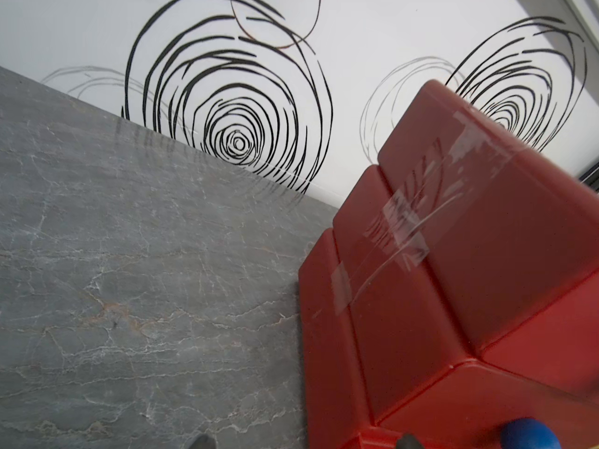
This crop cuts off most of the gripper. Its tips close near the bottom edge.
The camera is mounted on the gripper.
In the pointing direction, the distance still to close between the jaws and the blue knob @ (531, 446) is 0.06 m.
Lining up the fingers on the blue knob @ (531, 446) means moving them 0.13 m right and 0.08 m down.
